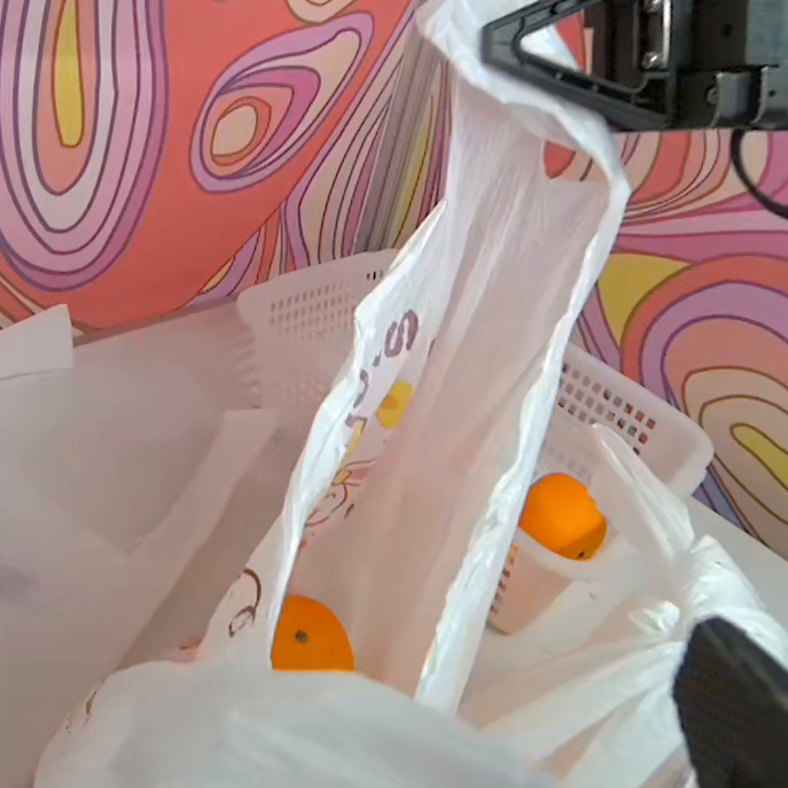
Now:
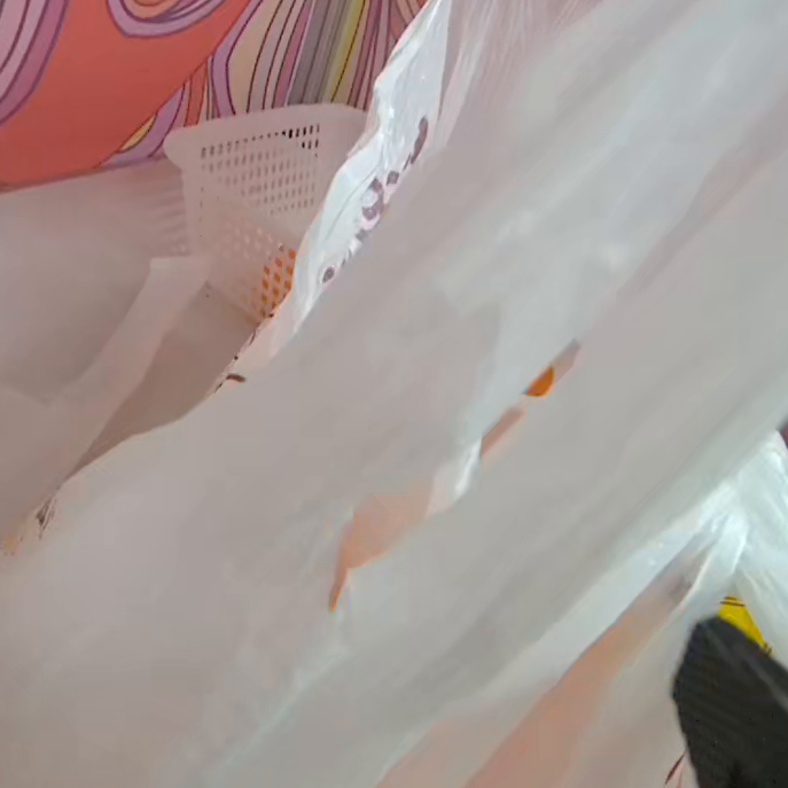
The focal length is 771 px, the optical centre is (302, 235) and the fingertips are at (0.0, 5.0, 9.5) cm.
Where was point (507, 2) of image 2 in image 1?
[524, 214]
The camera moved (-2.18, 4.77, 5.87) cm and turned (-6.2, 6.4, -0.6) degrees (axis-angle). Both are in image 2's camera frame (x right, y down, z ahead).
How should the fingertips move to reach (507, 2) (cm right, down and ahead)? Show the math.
In image 1: (524, 214)
Lens distortion: small, but non-square pixels can throw off triangulation
Estimated depth: about 29.8 cm
Right of the camera: about 7.9 cm
Down from the camera: about -8.4 cm
From the fingertips = (right, down, depth) - fingertips = (7.9, -8.4, 29.8) - (0.0, 5.0, 9.5) = (7.9, -13.4, 20.3) cm
Between the fingers? no
